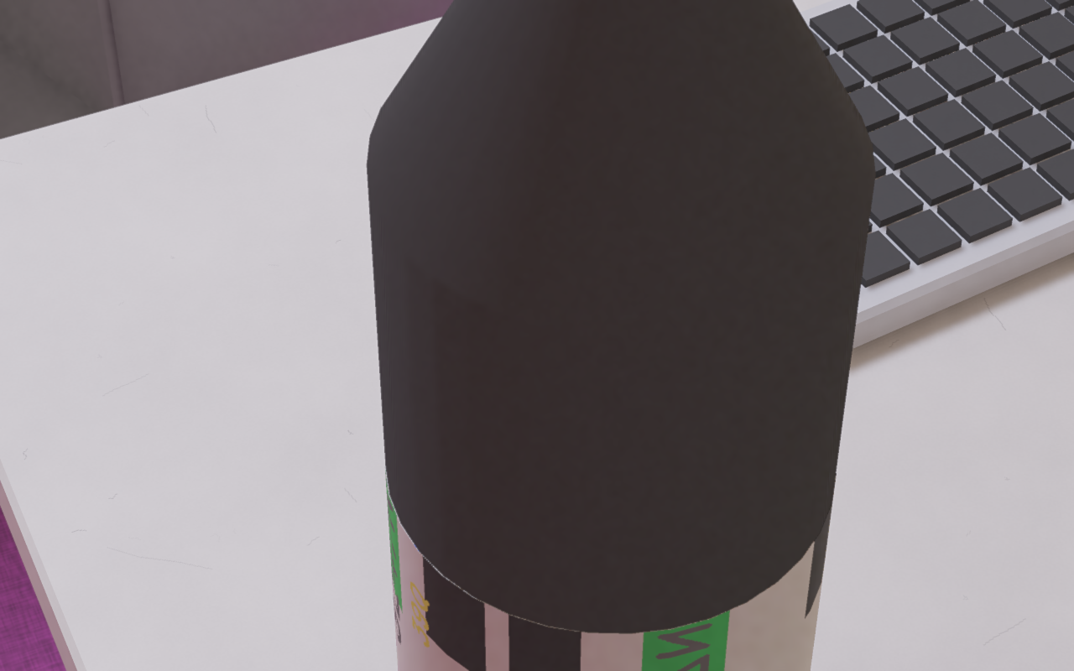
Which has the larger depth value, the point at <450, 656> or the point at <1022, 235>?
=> The point at <1022, 235>.
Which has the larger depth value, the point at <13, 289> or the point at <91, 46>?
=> The point at <91, 46>.
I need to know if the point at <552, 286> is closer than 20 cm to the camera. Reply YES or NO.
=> NO.
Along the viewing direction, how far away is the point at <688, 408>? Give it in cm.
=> 40.5 cm.
